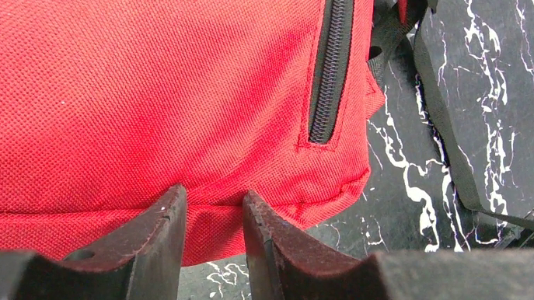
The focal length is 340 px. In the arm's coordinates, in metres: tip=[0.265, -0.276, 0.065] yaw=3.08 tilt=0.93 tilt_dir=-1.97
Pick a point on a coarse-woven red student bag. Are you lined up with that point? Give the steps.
Coarse-woven red student bag: pixel (100, 84)
Going straight down, the gripper lands at: (210, 195)
Gap right in the picture ≈ -0.048 m
Gap up in the picture ≈ 0.043 m
Picture right, in the arm's axes = (cos(yaw), sin(yaw)) = (cos(3.08), sin(3.08)) = (-0.998, 0.062)
Picture up, in the arm's axes = (-sin(yaw), cos(yaw)) = (-0.062, -0.998)
Move = gap right × picture right + gap up × picture up = -0.048 × (-0.998, 0.062) + 0.043 × (-0.062, -0.998) = (0.045, -0.046) m
Target = tip + move = (0.265, -0.276) + (0.045, -0.046) = (0.310, -0.322) m
Distance to move = √(0.045² + (-0.046)²) = 0.064 m
Lined up (within 0.02 m)? 0.064 ≥ 0.02, so no
